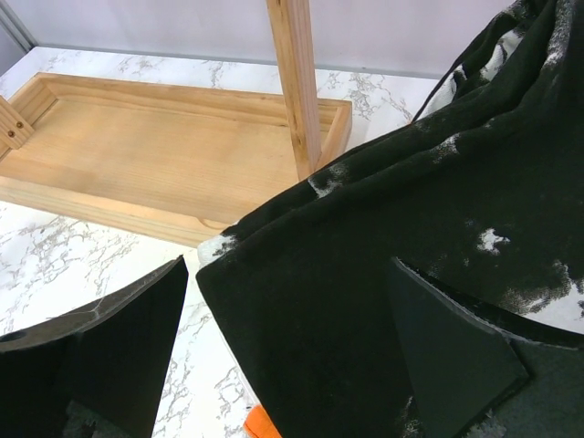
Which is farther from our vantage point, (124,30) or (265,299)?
(124,30)

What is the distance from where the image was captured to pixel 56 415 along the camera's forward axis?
68mm

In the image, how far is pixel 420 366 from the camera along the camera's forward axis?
113 millimetres

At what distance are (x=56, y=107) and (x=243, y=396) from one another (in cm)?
61.7

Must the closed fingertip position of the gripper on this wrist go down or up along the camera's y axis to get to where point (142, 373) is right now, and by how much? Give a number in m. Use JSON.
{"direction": "down", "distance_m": 0.025}

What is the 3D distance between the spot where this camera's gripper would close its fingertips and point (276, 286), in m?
0.038

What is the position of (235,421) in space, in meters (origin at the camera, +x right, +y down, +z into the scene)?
(-0.051, 0.190, 0.334)

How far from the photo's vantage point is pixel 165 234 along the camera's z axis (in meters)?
0.439

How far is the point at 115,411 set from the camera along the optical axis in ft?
0.292

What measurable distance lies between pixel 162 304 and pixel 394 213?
0.120 metres

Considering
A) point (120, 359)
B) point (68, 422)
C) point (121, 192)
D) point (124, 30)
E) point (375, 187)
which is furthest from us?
point (124, 30)

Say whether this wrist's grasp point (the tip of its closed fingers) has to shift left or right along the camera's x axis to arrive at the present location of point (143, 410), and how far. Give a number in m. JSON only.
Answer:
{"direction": "left", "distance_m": 0.042}

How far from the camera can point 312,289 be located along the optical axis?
0.597 ft

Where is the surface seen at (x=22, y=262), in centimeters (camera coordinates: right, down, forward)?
(-35.8, 5.7, 47.1)

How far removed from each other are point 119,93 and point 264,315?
0.562 m

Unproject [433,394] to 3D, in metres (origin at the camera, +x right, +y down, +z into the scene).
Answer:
(0.042, 0.051, 0.103)

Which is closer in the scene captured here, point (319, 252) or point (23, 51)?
point (319, 252)

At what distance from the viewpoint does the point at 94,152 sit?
1.847ft

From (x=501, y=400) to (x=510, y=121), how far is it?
0.413 ft

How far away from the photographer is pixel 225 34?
2.153ft

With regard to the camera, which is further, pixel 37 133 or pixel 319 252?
pixel 37 133

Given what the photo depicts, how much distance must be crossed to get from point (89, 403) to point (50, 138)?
66.1 centimetres

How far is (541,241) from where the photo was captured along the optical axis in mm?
183

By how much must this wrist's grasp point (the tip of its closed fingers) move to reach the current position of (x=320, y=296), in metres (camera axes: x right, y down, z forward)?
(0.017, 0.018, 0.032)

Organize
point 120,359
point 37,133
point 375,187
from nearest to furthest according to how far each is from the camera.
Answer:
point 120,359 → point 375,187 → point 37,133

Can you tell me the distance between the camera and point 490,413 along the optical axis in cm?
7.4
